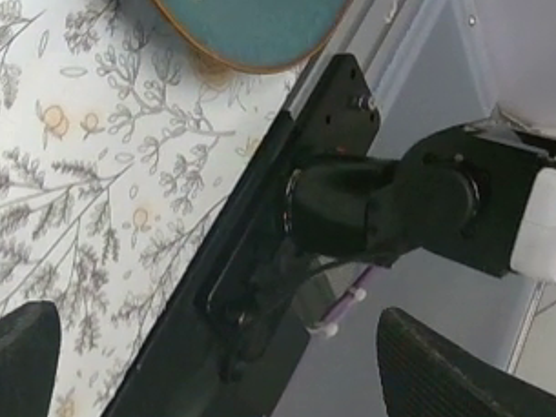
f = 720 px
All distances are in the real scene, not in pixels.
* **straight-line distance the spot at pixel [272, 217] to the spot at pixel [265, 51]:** 10.1 cm.
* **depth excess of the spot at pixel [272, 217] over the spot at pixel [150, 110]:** 7.8 cm.
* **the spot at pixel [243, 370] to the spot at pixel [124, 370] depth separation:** 7.2 cm.
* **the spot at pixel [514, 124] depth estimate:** 73.0 cm.
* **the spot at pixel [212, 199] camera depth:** 38.1 cm.
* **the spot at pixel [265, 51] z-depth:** 35.9 cm.
